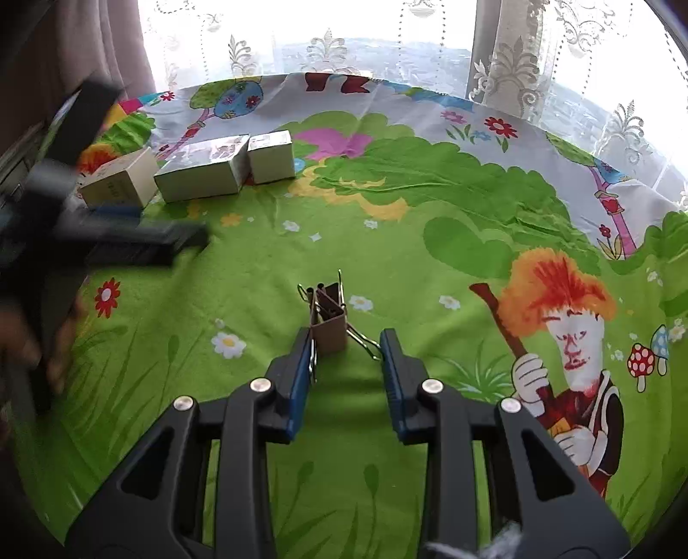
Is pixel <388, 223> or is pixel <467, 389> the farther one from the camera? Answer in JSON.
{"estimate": "pixel <388, 223>"}

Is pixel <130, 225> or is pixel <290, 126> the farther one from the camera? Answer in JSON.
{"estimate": "pixel <290, 126>"}

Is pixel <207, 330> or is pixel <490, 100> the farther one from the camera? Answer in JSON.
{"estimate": "pixel <490, 100>"}

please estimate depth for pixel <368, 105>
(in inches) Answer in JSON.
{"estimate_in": 11.5}

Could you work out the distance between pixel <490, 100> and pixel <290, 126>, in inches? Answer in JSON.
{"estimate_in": 10.8}

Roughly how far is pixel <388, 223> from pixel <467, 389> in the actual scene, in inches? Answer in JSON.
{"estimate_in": 4.9}

